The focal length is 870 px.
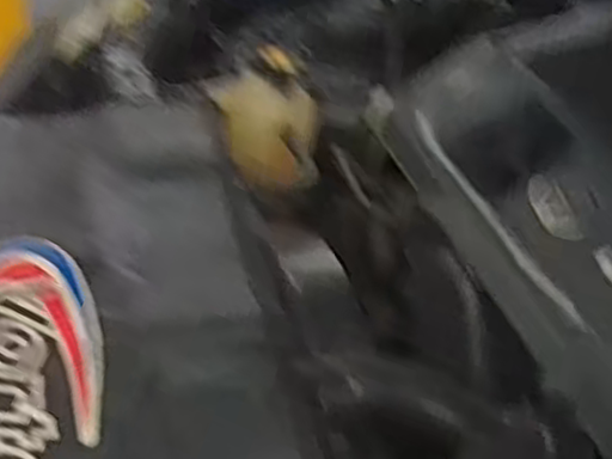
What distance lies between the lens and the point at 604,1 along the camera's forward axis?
0.94 m

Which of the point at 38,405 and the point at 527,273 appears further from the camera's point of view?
the point at 527,273

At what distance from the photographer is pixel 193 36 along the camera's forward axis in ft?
3.80

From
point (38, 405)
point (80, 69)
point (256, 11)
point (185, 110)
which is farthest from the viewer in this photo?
point (256, 11)

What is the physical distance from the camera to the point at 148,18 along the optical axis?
3.778 feet

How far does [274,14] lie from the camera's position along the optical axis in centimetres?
115.3

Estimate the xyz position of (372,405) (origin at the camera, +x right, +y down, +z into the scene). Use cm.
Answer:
(4.5, 12.1, 59.9)

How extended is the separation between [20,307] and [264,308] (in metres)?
0.17

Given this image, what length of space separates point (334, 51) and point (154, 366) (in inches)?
25.30

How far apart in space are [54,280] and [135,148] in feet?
0.72

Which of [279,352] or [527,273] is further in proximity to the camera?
[527,273]

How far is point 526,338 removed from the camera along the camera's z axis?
654mm

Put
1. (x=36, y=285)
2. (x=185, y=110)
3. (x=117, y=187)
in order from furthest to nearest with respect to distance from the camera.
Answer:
1. (x=185, y=110)
2. (x=117, y=187)
3. (x=36, y=285)

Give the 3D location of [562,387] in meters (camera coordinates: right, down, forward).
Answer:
(0.181, 0.112, 0.617)

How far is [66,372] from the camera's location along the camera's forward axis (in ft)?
1.86

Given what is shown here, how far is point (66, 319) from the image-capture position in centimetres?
60.1

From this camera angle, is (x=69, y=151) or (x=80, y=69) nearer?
(x=69, y=151)

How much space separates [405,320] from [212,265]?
262 millimetres

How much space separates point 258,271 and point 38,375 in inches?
7.21

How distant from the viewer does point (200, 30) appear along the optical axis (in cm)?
116.6

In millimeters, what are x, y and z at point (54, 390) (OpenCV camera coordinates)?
(-161, 103, 558)

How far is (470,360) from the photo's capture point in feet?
2.30

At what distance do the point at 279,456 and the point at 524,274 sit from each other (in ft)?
0.84
